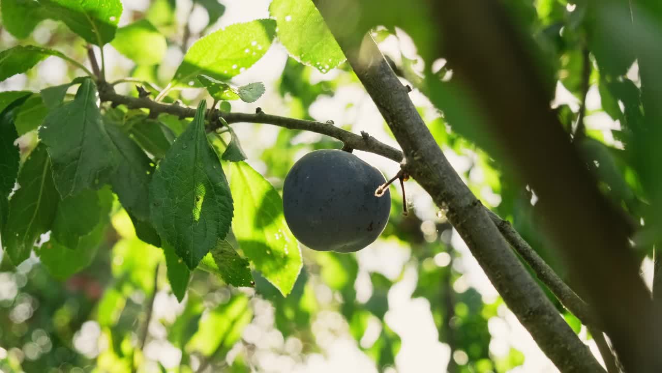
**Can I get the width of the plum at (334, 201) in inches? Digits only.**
1.6

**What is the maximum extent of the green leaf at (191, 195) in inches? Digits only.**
2.4

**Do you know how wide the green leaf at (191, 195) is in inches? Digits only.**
1.1

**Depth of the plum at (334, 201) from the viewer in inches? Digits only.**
15.0

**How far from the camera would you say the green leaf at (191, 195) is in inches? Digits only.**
13.8

